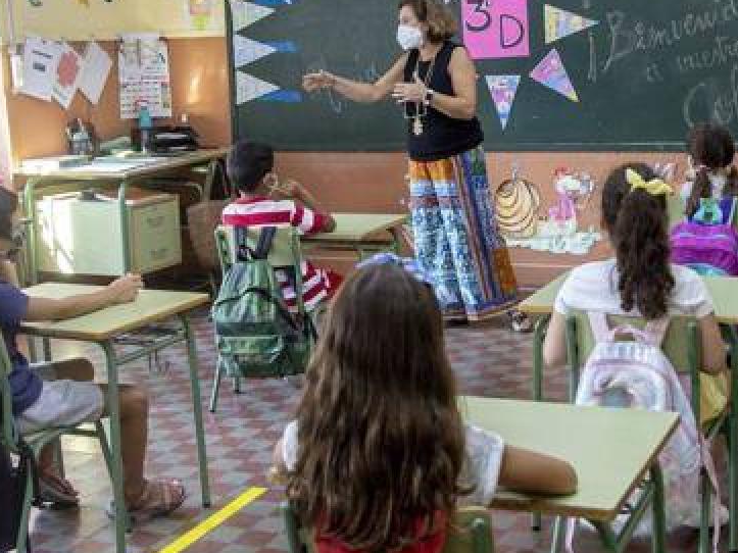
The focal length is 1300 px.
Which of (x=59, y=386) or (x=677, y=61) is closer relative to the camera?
(x=59, y=386)

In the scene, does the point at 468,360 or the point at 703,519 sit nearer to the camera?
the point at 703,519

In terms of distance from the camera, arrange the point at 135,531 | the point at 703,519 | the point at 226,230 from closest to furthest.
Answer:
the point at 703,519 < the point at 135,531 < the point at 226,230

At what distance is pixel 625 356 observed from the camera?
3016mm

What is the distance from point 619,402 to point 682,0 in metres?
3.75

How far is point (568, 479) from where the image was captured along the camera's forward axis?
2085 mm

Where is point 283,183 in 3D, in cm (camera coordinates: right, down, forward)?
(-33, -36, 504)

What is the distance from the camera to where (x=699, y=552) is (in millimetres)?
3211

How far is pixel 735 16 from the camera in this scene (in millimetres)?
6201

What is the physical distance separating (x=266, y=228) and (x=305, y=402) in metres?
2.77

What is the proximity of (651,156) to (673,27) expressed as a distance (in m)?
0.65

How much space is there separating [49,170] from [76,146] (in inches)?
19.7

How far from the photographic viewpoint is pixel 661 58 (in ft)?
21.0

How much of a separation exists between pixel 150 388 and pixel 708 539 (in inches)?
108

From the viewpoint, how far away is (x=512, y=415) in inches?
101

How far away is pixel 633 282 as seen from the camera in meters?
3.03

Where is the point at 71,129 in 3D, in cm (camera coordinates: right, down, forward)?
(-160, -79, 701)

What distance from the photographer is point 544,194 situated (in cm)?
680

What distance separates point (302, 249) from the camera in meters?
5.10

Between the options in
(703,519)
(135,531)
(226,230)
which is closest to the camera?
(703,519)

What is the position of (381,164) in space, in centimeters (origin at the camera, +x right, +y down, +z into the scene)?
(7, -62, 717)

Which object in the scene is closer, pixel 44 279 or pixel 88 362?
pixel 88 362

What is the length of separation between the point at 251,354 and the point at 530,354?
1.42 metres
